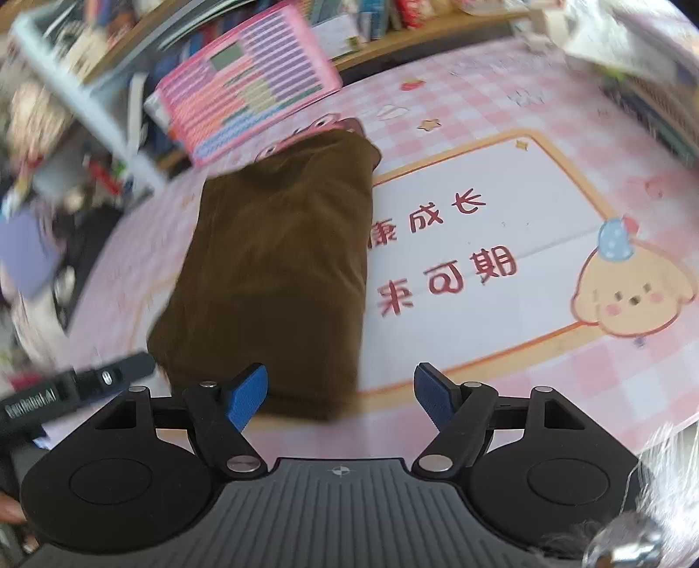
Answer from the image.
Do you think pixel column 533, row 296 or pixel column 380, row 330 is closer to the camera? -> Pixel column 533, row 296.
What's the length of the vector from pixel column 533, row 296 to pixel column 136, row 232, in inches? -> 26.4 inches.
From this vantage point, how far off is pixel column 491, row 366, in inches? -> 6.5 inches.
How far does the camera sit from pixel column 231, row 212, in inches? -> 11.0 inches.
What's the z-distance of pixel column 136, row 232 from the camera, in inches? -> 22.4 inches.
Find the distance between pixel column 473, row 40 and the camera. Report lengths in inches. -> 17.3 inches.
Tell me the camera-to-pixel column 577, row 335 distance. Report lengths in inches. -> 5.8 inches.
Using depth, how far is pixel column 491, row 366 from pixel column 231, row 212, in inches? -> 9.6 inches.
